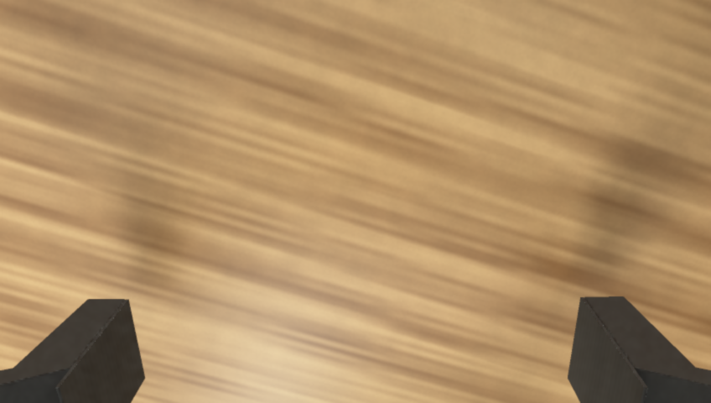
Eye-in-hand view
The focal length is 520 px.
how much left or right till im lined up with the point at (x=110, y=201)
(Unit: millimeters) 54 mm left.
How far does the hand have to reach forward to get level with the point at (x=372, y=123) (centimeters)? 1.4 cm.
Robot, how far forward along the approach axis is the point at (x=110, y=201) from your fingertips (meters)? 0.014 m.
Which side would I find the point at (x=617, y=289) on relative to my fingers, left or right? Right.
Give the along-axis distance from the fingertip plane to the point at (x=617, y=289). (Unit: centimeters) 1.5 cm.
